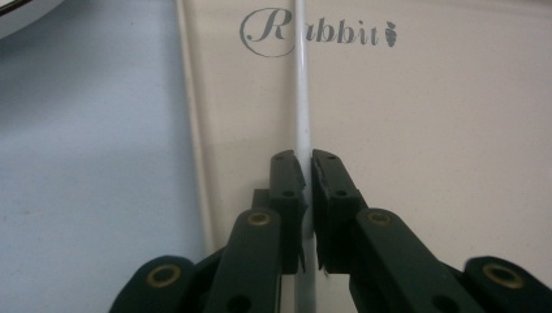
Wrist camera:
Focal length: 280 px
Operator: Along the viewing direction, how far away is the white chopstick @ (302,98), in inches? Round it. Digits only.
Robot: 5
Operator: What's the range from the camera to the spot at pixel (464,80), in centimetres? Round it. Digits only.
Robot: 18
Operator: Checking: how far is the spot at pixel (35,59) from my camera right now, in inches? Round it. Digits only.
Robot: 4
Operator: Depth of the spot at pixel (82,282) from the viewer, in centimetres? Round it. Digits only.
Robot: 9
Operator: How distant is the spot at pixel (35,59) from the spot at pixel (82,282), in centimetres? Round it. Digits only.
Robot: 9
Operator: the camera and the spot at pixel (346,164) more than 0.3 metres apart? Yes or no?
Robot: No
